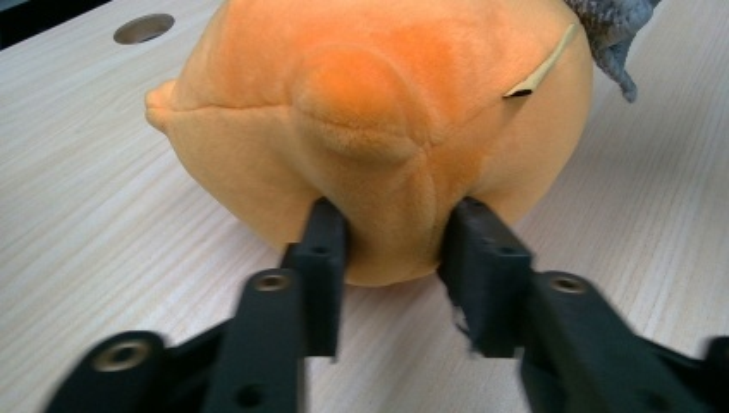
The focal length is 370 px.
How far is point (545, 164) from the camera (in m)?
0.096
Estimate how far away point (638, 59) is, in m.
0.217
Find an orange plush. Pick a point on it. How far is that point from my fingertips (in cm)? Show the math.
Where the fingertips would meet: at (396, 231), depth ≈ 11.4 cm
Orange plush: at (355, 102), depth ≈ 7.4 cm
Ahead = object depth - fingertip depth = 7.4 - 11.4 = -4.0 cm
Right of the fingertips ≈ -1.1 cm
Down from the fingertips ≈ -2.8 cm
Straight-line distance = √(ahead² + right² + down²) = √((-4.0)² + (-1.1)² + (-2.8)²) = 5.0 cm
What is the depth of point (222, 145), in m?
0.097
